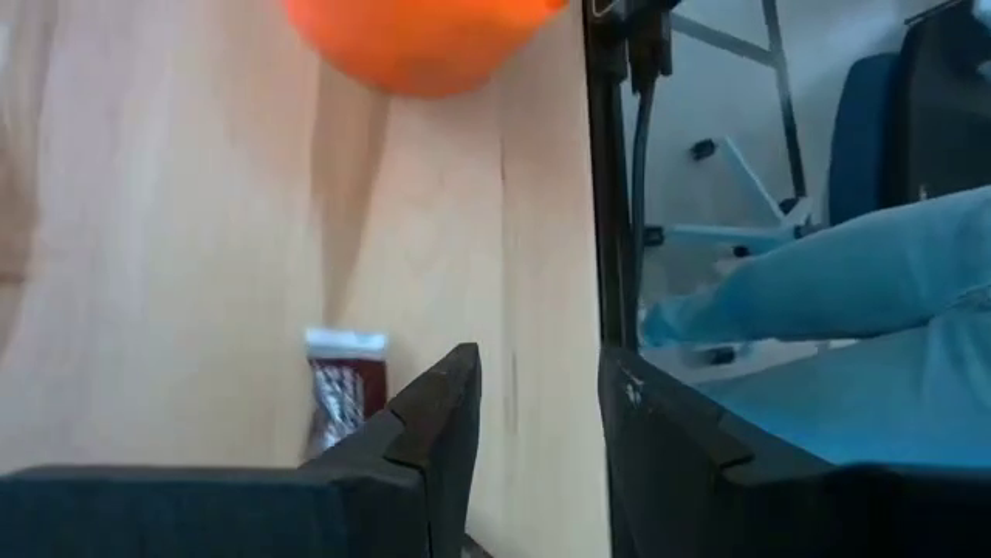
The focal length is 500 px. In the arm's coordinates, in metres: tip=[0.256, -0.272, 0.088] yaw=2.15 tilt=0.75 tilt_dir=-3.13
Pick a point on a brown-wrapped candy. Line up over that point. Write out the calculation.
Brown-wrapped candy: at (342, 394)
Going straight down, the gripper lands at: (413, 392)
Offset right in the picture ≈ -0.028 m
Offset up in the picture ≈ -0.002 m
Picture right, in the arm's axes = (cos(yaw), sin(yaw)) = (cos(2.15), sin(2.15)) = (-0.547, 0.837)
Picture up, in the arm's axes = (-sin(yaw), cos(yaw)) = (-0.837, -0.547)
Move = offset right * picture right + offset up * picture up = -0.028 * (-0.547, 0.837) + (-0.002) * (-0.837, -0.547) = (0.017, -0.022) m
Target = tip + move = (0.256, -0.272) + (0.017, -0.022) = (0.273, -0.294) m
Length of the move = sqrt(0.017^2 + (-0.022)^2) = 0.028 m
Lined up before moving (within 0.02 m)? 0.028 >= 0.02, so no
